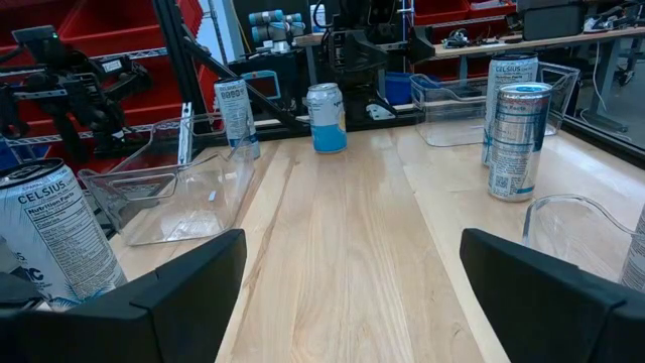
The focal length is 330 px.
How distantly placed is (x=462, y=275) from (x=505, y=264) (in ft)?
0.799

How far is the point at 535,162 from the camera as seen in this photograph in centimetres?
37.7

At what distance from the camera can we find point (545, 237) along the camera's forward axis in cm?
33.7

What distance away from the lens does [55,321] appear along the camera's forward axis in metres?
0.041

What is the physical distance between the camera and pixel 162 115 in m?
1.695

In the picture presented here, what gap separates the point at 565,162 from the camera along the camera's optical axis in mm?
476

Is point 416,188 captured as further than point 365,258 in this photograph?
Yes

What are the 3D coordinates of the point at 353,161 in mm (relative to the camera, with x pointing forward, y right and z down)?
(573, 49, -37)

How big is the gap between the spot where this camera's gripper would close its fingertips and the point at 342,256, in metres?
0.248

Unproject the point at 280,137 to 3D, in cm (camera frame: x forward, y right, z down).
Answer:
(74.8, -10.3, -10.3)

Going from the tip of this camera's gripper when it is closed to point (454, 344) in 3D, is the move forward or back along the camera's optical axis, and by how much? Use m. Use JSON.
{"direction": "forward", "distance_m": 0.134}

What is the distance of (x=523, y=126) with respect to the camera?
0.356 metres

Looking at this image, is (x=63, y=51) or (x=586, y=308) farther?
(x=63, y=51)

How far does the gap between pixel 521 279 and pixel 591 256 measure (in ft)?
1.011

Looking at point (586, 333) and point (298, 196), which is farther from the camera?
point (298, 196)

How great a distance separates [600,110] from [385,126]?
3242 mm

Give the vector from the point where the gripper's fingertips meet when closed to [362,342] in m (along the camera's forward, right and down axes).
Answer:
(0.146, 0.018, 0.107)

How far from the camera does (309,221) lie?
16.51 inches

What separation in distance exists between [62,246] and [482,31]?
3525mm

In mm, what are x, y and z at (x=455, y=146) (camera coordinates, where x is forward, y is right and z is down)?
(582, 231, -64)

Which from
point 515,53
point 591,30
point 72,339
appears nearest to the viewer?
point 72,339

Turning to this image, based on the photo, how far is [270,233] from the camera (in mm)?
407

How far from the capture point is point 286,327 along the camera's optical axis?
27.6cm

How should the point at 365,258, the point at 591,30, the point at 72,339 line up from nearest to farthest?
the point at 72,339 < the point at 365,258 < the point at 591,30

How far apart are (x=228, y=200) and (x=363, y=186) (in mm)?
195

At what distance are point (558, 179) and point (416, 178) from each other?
0.185 metres

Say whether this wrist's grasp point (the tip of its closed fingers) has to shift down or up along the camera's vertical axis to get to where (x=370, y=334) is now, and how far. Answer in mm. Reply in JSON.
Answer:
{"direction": "down", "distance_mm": 103}
